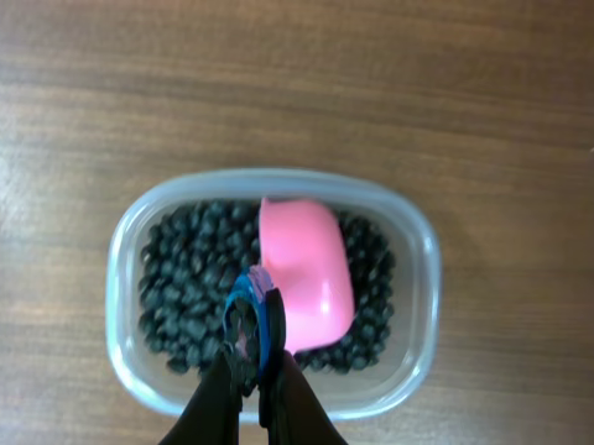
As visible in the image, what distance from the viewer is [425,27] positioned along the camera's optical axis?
271 millimetres

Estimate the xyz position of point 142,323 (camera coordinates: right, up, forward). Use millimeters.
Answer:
(-78, -51, 197)

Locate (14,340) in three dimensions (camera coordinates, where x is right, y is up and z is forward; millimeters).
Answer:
(-181, -76, 239)

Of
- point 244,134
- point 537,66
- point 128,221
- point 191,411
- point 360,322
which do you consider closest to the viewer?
point 191,411

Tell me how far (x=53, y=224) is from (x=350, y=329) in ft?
0.63

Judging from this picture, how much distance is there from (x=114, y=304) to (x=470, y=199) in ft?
0.76

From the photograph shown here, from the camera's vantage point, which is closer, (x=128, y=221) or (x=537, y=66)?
(x=128, y=221)

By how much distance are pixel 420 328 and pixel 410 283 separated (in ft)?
0.07

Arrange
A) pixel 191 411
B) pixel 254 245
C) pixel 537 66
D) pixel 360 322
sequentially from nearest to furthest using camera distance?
pixel 191 411 < pixel 254 245 < pixel 360 322 < pixel 537 66

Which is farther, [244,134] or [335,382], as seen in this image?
[244,134]

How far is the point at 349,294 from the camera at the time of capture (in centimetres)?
20.0

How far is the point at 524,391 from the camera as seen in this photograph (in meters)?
0.29

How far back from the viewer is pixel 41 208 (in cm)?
23.8

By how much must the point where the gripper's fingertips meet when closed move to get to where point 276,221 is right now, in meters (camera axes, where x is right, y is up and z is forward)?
(-0.001, 0.035, 0.100)

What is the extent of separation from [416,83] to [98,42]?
0.21 m

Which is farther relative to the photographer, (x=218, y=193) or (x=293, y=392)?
(x=218, y=193)

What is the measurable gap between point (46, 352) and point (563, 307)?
1.149ft

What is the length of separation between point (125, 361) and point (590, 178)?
31.8cm

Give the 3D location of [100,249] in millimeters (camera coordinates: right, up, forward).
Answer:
(-125, -17, 245)

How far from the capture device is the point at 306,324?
0.634 ft

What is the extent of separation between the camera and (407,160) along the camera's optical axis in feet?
0.90

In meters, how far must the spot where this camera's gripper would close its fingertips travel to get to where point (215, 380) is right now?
0.02

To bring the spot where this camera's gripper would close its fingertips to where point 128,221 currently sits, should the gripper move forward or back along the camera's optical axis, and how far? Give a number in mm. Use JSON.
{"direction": "forward", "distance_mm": 85}

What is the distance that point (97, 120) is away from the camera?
24.1 cm

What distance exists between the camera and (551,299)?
29.4cm

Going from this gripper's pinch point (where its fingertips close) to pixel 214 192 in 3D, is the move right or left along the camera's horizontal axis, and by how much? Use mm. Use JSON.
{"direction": "left", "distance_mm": 29}

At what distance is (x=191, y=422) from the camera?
5.9 centimetres
